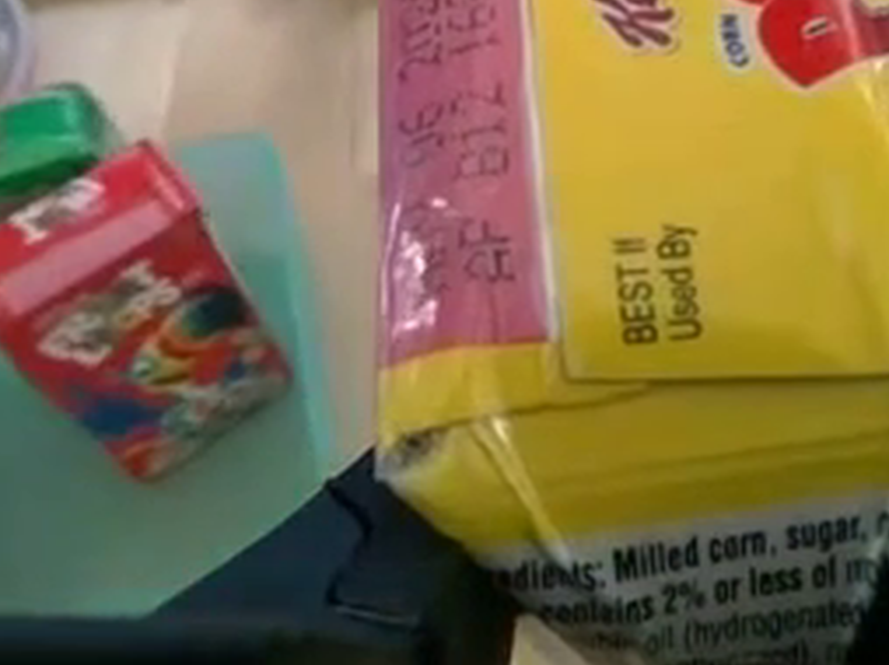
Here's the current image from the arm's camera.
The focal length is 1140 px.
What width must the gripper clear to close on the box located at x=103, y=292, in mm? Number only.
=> 71
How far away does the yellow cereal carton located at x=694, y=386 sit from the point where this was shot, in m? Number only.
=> 0.068
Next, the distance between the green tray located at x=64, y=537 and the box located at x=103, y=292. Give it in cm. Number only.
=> 12.9
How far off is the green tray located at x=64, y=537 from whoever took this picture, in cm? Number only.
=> 43.3
